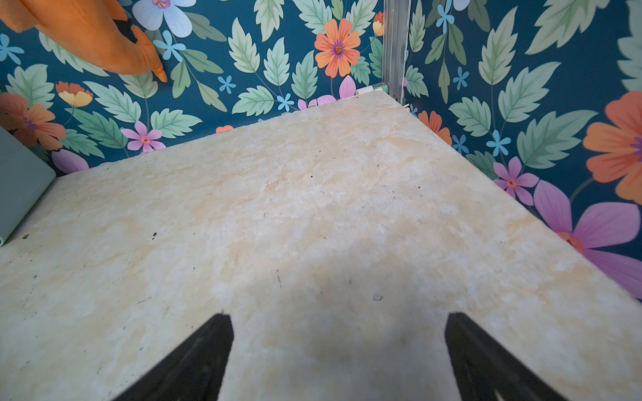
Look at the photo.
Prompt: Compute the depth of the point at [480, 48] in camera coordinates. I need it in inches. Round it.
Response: 11 inches

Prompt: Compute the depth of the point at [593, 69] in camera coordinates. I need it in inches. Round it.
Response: 7 inches

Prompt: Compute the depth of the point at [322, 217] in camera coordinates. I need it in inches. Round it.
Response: 10 inches

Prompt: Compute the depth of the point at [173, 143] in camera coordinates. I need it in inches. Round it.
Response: 16 inches

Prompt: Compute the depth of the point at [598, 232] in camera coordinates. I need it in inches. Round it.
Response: 8 inches

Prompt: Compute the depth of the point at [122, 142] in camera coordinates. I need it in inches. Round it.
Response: 16 inches

